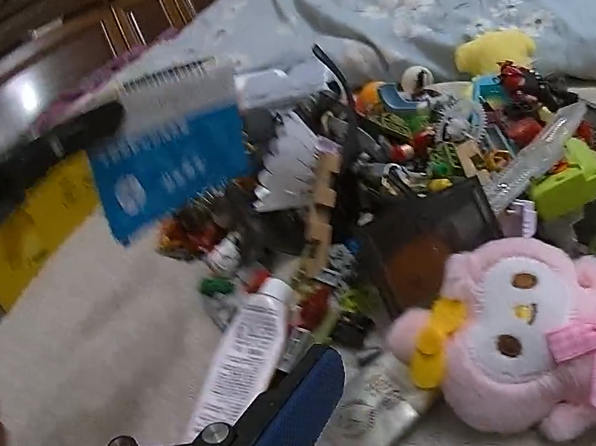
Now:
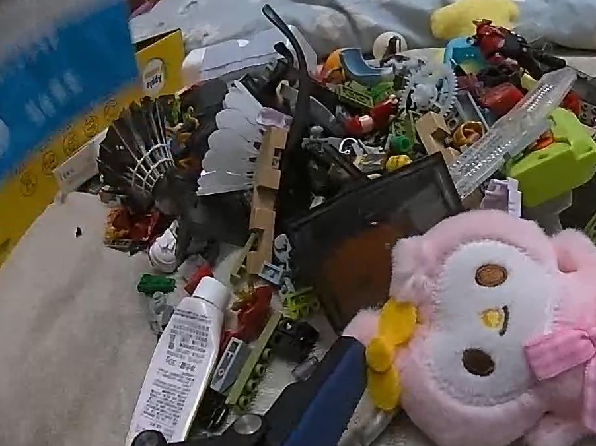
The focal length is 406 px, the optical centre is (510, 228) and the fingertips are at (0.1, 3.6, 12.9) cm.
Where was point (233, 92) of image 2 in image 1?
[290, 121]
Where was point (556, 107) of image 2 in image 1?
[570, 137]
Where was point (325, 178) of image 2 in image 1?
[372, 198]
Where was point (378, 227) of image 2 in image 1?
[427, 237]
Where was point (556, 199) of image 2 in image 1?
[570, 214]
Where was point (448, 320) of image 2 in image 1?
[487, 313]
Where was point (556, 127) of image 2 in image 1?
[569, 155]
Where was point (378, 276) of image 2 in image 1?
[427, 277]
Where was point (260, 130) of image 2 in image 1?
[314, 156]
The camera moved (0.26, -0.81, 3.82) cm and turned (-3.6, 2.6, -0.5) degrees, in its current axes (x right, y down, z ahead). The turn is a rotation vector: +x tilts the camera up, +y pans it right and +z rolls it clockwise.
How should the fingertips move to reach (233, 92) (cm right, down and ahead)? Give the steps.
Same point in image 1: (290, 121)
Lens distortion: too large to triangulate
Depth by eye ≈ 17.5 cm
Right of the camera ≈ -15.2 cm
Down from the camera ≈ -7.5 cm
Offset = (right, down, depth) - fingertips = (-15.2, -7.5, 17.5) - (0.1, 3.6, 12.9) = (-15.3, -11.1, 4.6) cm
Is that point where the fingertips would close? no
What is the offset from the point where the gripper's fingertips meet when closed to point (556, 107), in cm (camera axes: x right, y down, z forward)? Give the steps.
Same point in image 1: (570, 137)
Lens distortion: small
Without the rotation = (570, 137) rotated by (3.6, -2.6, 0.5) degrees = (553, 111)
Parallax in y = 111 - 107 = 4 px, too small to triangulate
Depth by eye ≈ 19.4 cm
Right of the camera ≈ 2.3 cm
Down from the camera ≈ -6.0 cm
Offset = (right, down, depth) - fingertips = (2.3, -6.0, 19.4) - (0.1, 3.6, 12.9) = (2.2, -9.6, 6.5) cm
Is that point where the fingertips would close? no
